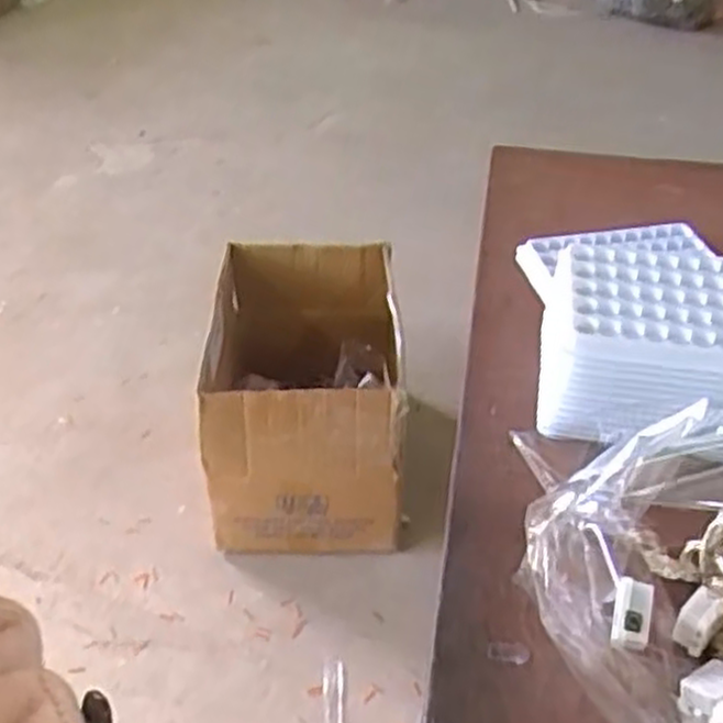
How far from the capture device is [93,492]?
4.554ft

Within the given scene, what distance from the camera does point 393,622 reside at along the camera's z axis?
1.20 m

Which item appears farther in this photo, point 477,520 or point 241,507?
point 241,507

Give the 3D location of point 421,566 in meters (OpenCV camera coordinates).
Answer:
(0.089, 0.303, 1.271)

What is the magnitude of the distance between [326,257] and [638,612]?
3.524 feet

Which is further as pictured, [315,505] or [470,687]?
[315,505]

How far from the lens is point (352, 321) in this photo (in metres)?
1.40

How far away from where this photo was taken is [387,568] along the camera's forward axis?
4.180 feet

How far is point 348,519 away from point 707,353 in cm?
83.1

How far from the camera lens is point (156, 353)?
66.44 inches

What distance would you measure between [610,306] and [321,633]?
867mm

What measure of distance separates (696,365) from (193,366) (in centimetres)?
128.4

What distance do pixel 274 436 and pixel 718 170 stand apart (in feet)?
2.15

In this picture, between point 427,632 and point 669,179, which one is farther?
point 427,632

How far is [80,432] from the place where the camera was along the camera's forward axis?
1485 millimetres

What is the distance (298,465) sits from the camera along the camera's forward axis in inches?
46.11

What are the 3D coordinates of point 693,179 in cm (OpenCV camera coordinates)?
(27.9, -15.3, 71.3)

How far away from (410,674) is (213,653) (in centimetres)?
26.9

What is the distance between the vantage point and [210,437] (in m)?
1.16

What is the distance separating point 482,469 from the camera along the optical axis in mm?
453

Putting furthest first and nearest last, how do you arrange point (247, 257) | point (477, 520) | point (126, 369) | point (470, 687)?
point (126, 369)
point (247, 257)
point (477, 520)
point (470, 687)

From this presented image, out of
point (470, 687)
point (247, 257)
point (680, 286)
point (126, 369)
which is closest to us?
point (470, 687)

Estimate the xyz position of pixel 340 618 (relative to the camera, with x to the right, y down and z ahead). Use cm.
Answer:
(-3.0, 36.2, 121.6)
